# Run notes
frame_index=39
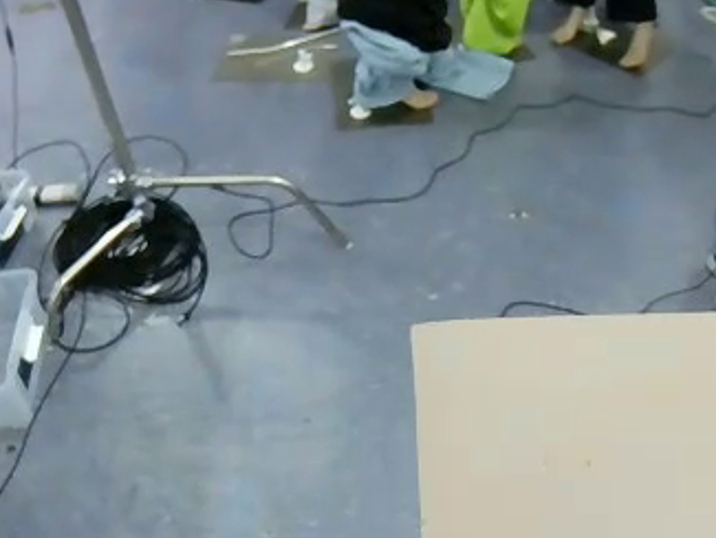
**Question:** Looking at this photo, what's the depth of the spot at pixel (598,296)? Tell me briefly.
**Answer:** About 6.1 ft from the camera.

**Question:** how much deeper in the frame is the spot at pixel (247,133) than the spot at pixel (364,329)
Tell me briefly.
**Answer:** About 1.8 ft further away.

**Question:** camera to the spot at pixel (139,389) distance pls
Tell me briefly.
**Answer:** Roughly 5.7 ft from the viewpoint.

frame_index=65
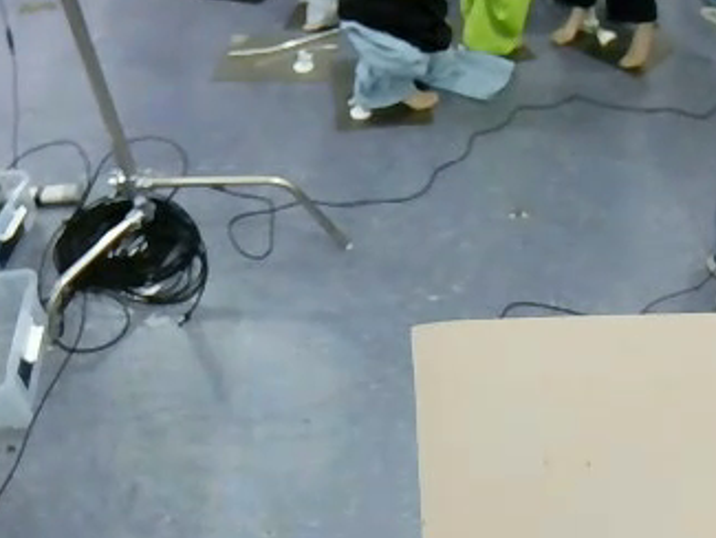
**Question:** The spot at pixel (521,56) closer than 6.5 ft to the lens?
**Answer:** No

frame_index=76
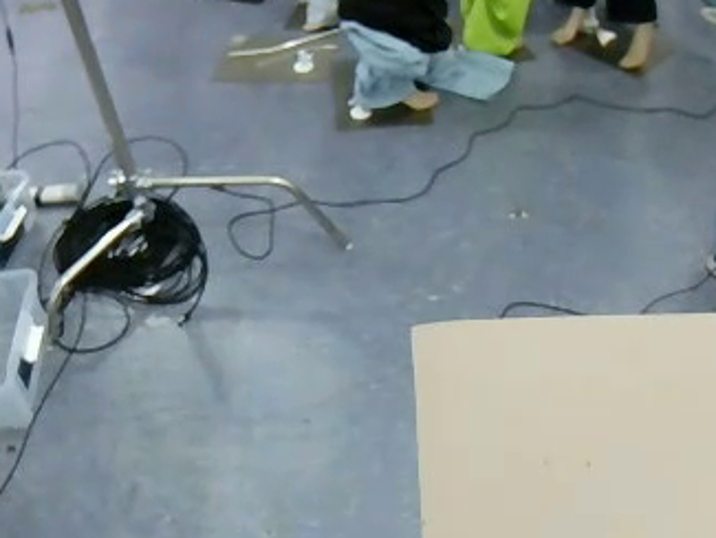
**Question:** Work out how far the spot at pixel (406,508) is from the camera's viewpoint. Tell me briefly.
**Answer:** Close to 4.9 ft.

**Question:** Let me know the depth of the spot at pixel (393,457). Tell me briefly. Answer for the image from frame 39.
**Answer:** 5.2 ft, roughly.

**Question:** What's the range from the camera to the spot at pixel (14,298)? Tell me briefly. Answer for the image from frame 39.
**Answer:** 6.0 ft or so.

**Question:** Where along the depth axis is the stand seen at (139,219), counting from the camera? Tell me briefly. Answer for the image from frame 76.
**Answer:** Approximately 6.4 ft.

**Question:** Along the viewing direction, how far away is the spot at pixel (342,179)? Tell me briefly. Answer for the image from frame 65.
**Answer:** Somewhere near 7.2 ft.

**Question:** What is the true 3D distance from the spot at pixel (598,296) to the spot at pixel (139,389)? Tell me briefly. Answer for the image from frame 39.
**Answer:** roughly 3.6 ft

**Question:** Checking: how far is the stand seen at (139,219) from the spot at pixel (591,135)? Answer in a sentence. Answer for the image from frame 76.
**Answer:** I'd say 4.2 ft.

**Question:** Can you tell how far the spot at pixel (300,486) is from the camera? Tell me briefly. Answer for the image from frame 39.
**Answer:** Roughly 5.1 ft.

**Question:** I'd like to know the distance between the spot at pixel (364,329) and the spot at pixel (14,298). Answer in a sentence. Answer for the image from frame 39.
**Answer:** They're about 2.8 ft apart.

